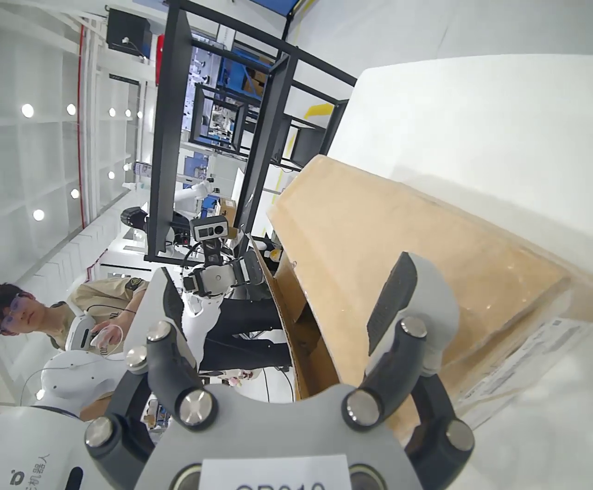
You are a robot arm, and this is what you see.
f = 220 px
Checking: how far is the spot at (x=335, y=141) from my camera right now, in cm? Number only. 64.0
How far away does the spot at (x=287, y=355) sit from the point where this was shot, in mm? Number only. 1037
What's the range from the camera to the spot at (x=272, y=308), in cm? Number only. 107.2
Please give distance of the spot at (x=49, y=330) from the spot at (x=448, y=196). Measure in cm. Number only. 131.0
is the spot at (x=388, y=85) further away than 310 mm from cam yes
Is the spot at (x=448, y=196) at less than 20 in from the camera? yes
